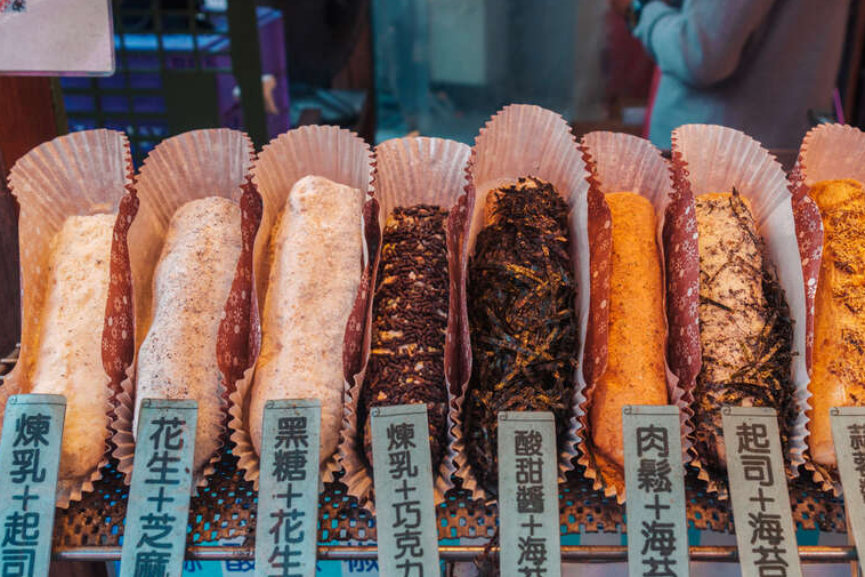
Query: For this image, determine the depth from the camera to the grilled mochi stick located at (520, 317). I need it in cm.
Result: 39.6
